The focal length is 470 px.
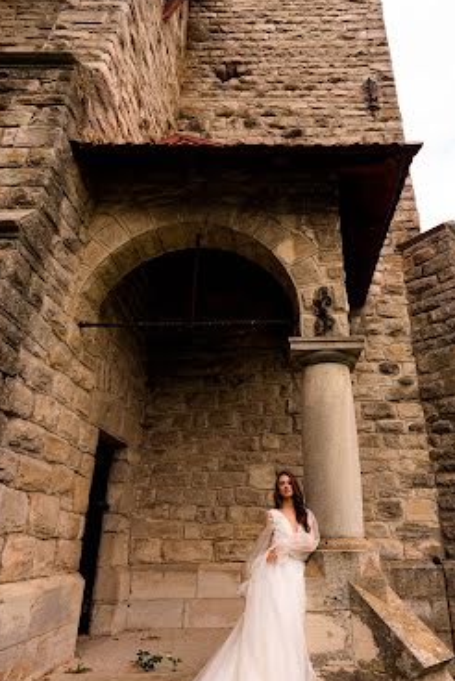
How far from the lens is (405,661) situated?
2.94 meters

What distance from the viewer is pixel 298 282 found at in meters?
4.40

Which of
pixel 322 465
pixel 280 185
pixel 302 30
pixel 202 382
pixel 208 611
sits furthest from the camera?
pixel 302 30

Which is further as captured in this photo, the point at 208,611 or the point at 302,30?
the point at 302,30

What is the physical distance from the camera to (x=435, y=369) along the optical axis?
6.11m

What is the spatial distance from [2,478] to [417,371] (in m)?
5.03

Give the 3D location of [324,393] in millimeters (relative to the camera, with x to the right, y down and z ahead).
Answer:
(854, 455, 4027)

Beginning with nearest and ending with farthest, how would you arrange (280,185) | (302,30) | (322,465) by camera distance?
1. (322,465)
2. (280,185)
3. (302,30)

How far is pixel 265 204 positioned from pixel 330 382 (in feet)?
6.29

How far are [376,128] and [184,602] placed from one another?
7918 millimetres

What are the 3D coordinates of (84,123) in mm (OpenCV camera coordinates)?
(-1349, -2096, 4762)

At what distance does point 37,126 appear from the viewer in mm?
4338

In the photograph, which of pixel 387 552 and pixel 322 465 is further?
pixel 387 552

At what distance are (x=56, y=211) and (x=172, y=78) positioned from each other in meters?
5.70

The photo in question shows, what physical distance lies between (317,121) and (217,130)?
181 centimetres

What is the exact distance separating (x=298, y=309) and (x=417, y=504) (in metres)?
3.16

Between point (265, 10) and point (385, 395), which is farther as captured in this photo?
point (265, 10)

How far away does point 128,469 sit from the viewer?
6.19 m

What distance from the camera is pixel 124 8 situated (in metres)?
5.57

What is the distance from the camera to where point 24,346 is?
3799mm

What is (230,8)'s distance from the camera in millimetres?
10061

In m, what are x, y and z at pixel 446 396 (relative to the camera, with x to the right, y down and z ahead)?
(2.87, 0.74, 5.89)

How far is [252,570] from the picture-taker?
3.46m
